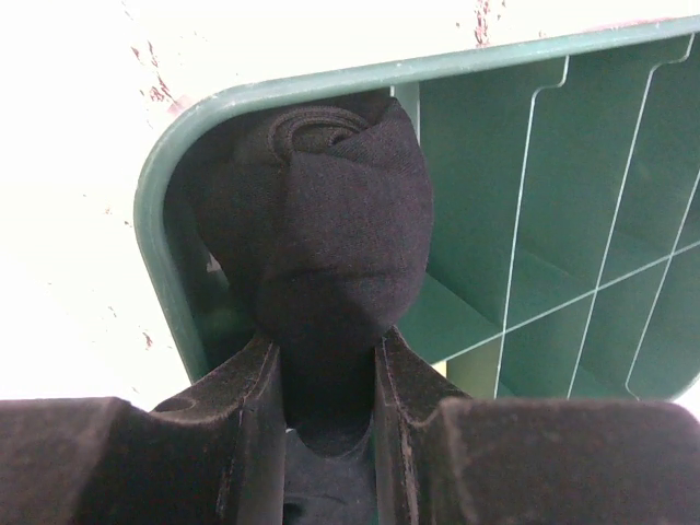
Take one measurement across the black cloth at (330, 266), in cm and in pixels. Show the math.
True span ≈ 5.3 cm
Edges: (246, 306), (432, 220)
Apparent span = sqrt((432 - 246)^2 + (306 - 220)^2) = 205 px
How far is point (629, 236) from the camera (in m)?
0.253
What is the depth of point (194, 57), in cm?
15.0
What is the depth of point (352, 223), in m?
0.098
